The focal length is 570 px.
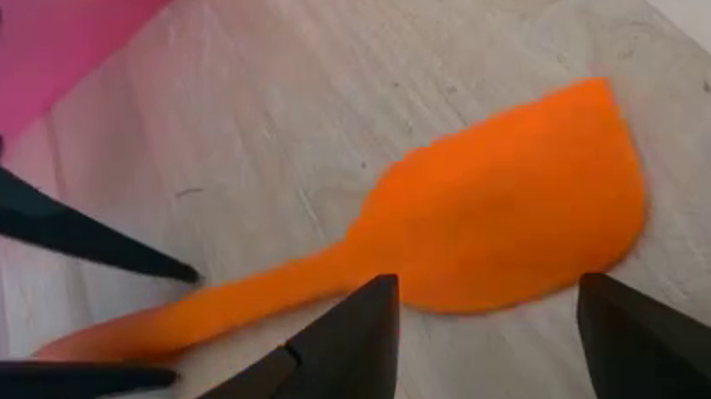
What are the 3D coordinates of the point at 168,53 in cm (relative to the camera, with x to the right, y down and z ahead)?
(-6.6, -5.2, 21.3)

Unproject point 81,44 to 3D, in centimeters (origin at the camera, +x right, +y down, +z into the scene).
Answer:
(-10.6, -6.1, 23.8)

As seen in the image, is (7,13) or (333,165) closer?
(333,165)

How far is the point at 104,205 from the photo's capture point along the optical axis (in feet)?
0.70

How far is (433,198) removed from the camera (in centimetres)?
12.6

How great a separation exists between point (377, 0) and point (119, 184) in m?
0.11

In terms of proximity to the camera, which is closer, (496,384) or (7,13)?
(496,384)

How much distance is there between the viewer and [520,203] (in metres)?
0.11

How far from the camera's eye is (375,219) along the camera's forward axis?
0.14m

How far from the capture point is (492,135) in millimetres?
121

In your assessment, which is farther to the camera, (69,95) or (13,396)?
(69,95)

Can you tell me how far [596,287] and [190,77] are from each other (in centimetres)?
15.5

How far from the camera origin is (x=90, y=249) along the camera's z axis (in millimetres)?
159

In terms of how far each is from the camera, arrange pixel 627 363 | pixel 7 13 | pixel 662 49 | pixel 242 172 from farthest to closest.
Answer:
pixel 7 13 → pixel 242 172 → pixel 662 49 → pixel 627 363

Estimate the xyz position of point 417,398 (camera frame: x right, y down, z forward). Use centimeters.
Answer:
(1.3, 4.2, 11.9)

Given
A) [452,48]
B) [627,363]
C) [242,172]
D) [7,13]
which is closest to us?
[627,363]

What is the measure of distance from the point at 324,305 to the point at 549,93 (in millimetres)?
73

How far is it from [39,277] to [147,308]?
0.227 feet

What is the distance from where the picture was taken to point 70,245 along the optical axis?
6.21 inches

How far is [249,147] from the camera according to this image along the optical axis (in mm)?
173

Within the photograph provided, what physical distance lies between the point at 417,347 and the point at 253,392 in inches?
2.53

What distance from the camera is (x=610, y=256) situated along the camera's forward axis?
0.10m

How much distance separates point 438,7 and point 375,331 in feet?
0.31
